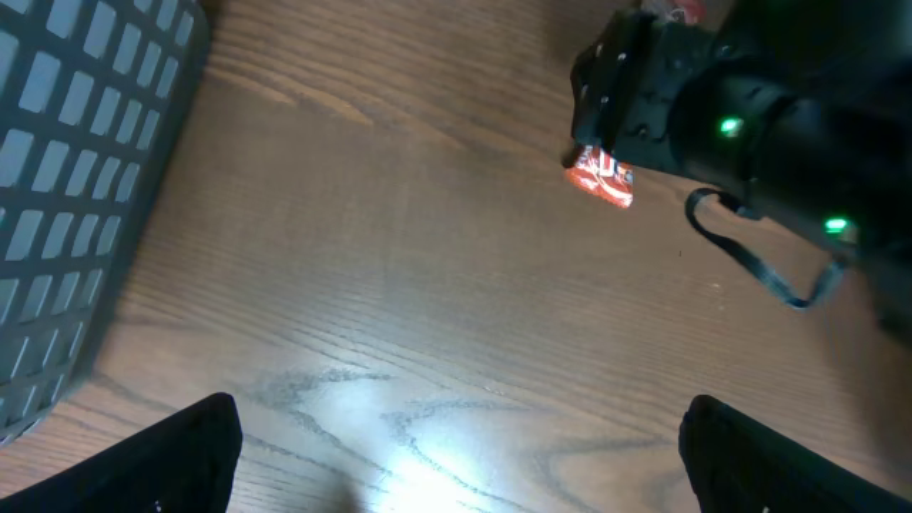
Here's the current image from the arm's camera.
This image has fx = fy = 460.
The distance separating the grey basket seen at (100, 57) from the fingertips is 26.8 cm.
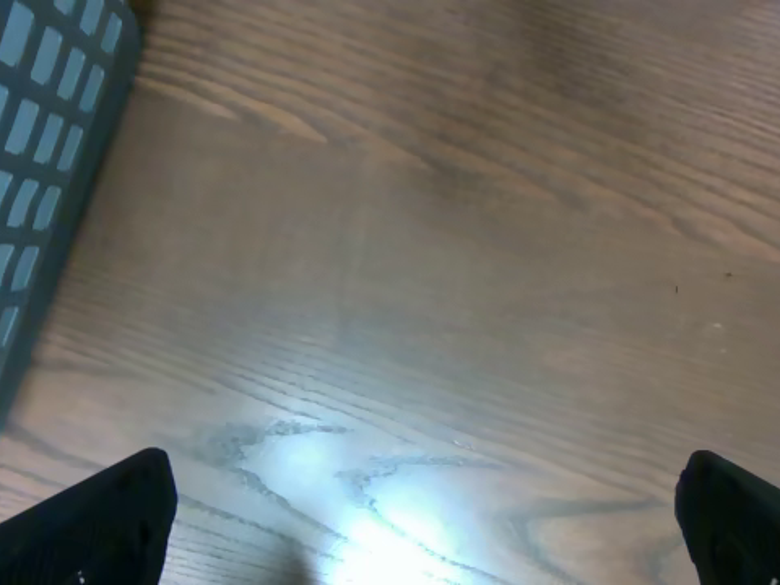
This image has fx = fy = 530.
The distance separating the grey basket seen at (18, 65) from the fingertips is 27.0 cm.
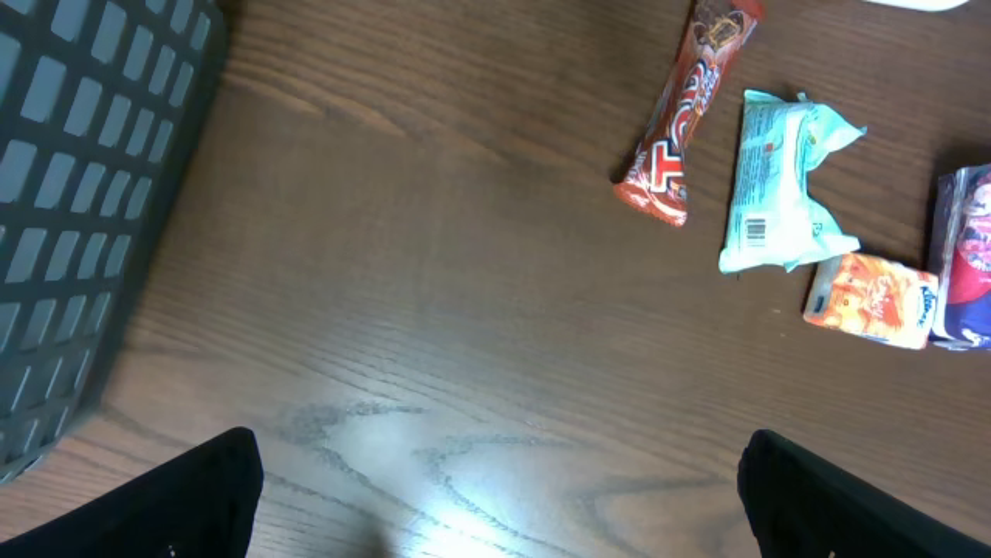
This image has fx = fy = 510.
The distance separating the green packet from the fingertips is 30.2 cm.
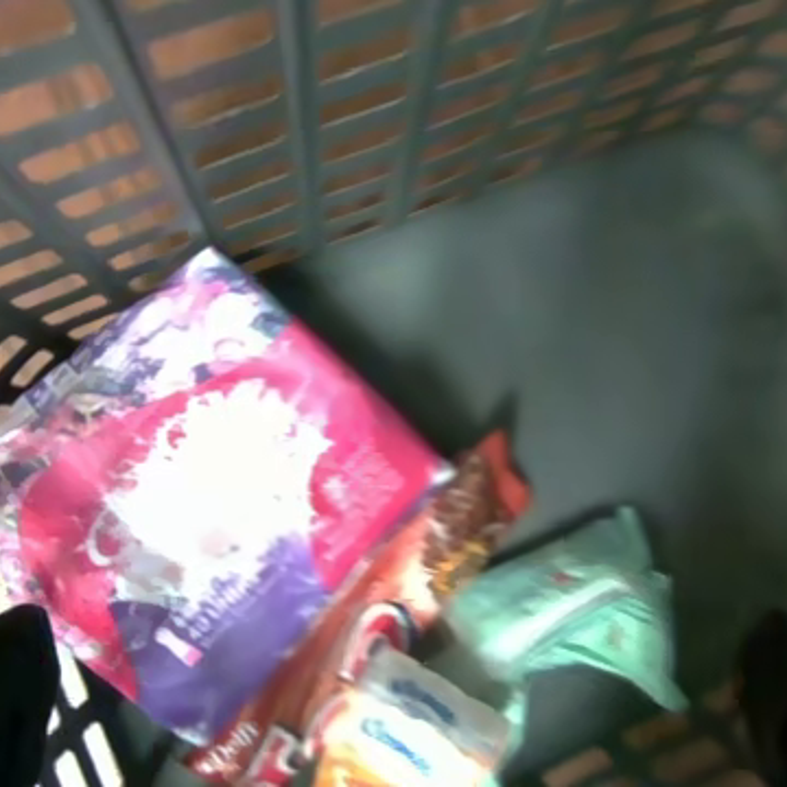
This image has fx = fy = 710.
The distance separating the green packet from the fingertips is 19.0 cm.
